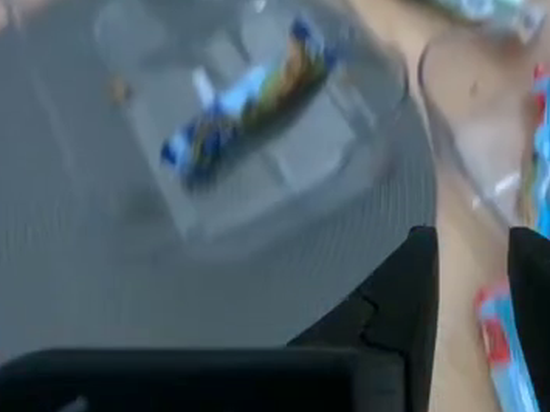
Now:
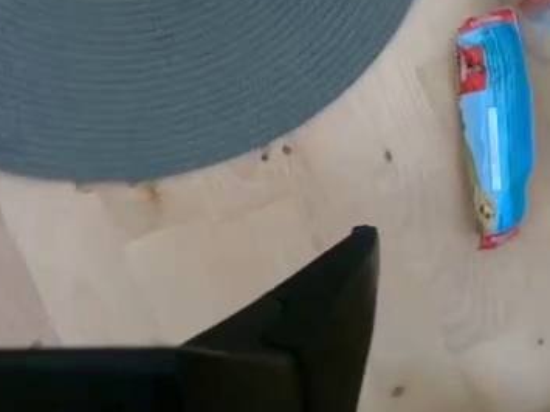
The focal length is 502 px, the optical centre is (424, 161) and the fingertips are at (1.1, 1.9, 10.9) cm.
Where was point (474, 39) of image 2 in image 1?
[489, 310]
